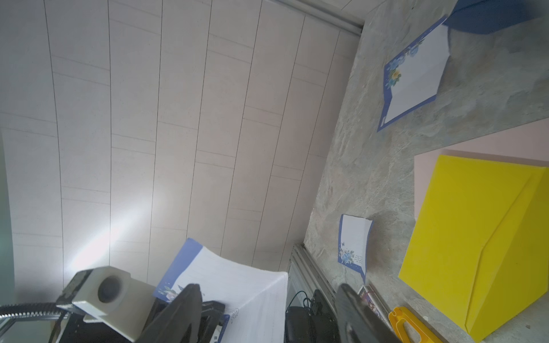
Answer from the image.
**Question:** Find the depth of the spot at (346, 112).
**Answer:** 23.1 inches

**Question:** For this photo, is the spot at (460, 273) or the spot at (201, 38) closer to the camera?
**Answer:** The spot at (460, 273)

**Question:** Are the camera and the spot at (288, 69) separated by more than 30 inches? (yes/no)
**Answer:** No

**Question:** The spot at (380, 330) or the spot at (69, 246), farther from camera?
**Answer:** The spot at (69, 246)

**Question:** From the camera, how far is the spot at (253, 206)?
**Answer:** 28.8 inches

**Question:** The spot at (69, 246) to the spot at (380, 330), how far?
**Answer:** 36.2 inches

